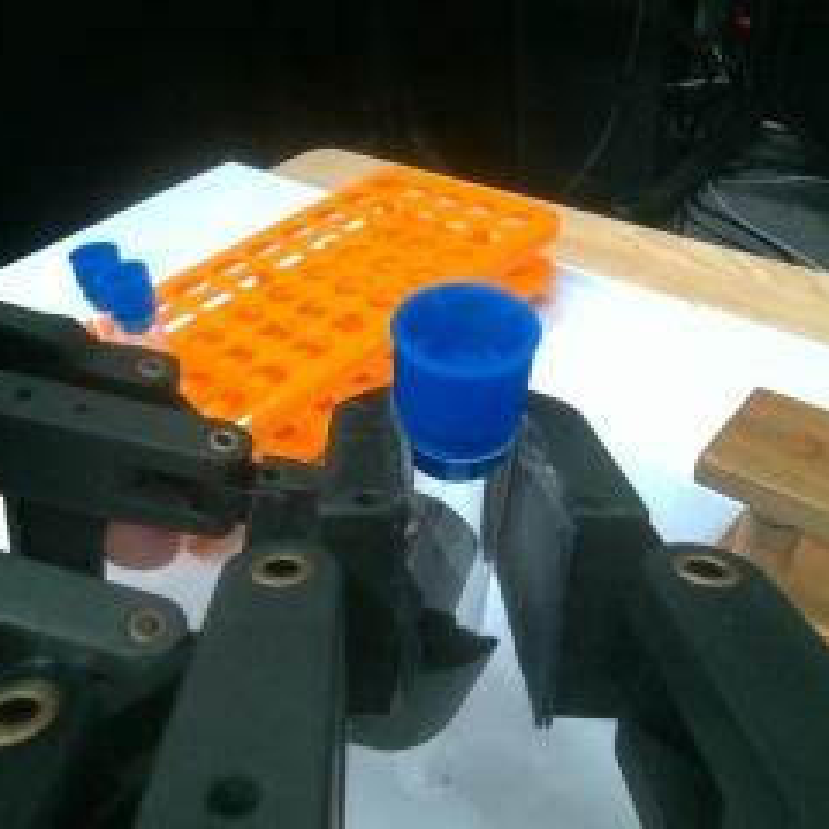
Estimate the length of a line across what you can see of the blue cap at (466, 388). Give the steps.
True size ≈ 2.0 cm
Edge pixels: (466, 284), (466, 478)
Apparent size = 478 - 284 = 194 px
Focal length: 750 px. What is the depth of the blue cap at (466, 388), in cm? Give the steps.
Distance = focal length × true size / apparent size = 750 × 2.0 / 194 = 7.7 cm
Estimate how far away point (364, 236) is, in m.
0.379
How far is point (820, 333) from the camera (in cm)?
38.0
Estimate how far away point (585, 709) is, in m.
0.082
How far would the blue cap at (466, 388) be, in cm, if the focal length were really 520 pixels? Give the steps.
Distance = focal length × true size / apparent size = 520 × 2.0 / 194 = 5.4 cm
